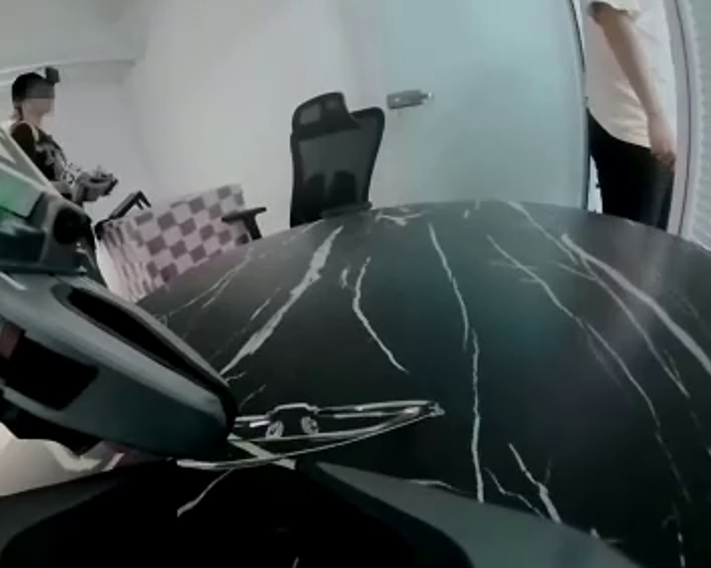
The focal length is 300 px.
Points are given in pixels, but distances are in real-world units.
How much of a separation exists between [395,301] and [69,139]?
294.9cm

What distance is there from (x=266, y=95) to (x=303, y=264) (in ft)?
5.836

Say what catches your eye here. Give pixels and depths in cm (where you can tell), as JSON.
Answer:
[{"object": "checkered seat", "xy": [182, 236], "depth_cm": 117.0}, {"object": "black office chair", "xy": [333, 150], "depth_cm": 139.6}, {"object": "black marble table", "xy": [566, 329]}]

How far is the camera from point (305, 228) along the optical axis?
54.9 centimetres

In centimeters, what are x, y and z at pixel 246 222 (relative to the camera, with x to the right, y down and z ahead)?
(-50.1, -30.5, 139.1)

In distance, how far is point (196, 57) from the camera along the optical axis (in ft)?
5.631

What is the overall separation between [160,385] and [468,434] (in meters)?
0.142

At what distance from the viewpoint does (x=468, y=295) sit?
0.896 ft

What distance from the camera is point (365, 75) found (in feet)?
4.823

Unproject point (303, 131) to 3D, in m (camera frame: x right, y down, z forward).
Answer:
(-0.219, -0.751, 1.444)

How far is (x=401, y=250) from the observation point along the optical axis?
387 mm

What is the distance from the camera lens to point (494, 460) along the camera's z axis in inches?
5.19

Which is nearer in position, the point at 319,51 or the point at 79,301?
the point at 79,301

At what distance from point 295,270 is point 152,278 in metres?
1.022

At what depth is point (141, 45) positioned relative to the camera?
1.797 metres

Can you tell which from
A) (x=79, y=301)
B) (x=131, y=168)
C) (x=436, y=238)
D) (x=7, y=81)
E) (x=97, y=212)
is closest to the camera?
(x=79, y=301)

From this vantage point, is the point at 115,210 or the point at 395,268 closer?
the point at 395,268

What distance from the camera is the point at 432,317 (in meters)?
0.245
